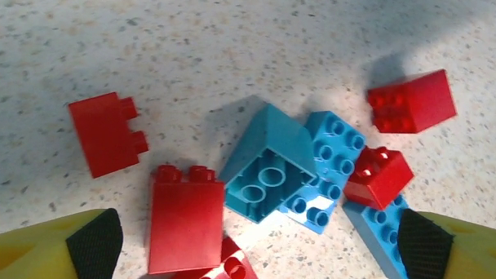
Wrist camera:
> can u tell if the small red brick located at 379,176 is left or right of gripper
right
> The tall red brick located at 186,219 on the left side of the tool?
yes
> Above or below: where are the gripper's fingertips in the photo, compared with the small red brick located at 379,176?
below
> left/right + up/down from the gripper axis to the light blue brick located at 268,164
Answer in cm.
0.4 cm to the right; 2.2 cm down
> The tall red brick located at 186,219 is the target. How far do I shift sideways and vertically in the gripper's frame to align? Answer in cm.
3.2 cm to the left; 3.2 cm down
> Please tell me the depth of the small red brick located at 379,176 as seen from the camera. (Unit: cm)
17.9 cm
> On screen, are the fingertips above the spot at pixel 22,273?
yes
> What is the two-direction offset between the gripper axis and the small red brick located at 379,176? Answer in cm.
6.8 cm to the right; 4.2 cm down
